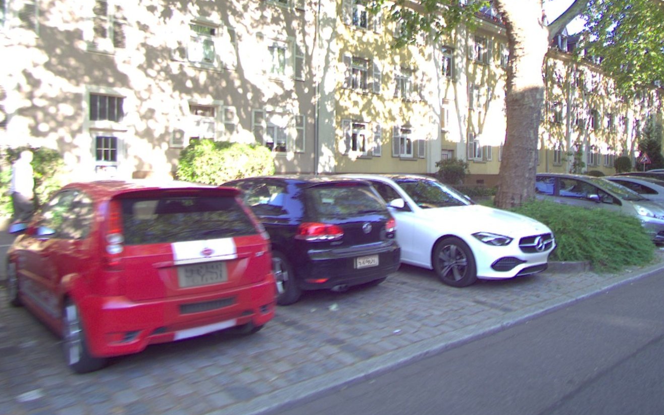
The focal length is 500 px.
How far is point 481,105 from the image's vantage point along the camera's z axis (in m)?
30.7

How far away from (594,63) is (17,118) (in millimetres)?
41261

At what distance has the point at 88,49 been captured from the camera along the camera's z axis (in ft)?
50.0

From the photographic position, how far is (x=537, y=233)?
6.74 meters

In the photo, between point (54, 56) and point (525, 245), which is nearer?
point (525, 245)

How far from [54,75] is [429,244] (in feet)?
42.6

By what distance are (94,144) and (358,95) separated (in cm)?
1206

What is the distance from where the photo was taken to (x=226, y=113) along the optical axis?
18.5 m

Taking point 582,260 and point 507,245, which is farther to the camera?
point 582,260

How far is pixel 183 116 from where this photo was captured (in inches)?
685

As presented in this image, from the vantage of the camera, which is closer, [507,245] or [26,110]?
[507,245]

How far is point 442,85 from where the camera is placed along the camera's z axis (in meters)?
27.3

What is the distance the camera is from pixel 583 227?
832 cm

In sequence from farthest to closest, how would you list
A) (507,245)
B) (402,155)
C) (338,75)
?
(402,155), (338,75), (507,245)

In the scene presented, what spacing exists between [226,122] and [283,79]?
3.24m

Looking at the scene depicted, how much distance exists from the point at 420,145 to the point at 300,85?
841 cm

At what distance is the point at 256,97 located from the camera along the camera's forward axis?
63.7 feet

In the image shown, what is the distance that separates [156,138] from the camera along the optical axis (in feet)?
55.3

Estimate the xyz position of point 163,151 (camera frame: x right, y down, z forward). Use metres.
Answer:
(-5.81, -1.85, 17.07)

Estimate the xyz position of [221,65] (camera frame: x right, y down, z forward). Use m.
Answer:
(-4.12, -5.09, 18.25)

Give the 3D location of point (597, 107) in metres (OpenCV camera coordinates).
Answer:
(22.20, -8.06, 41.93)

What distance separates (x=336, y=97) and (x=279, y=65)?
2.94 metres

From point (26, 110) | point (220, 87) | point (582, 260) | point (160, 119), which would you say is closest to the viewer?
point (582, 260)
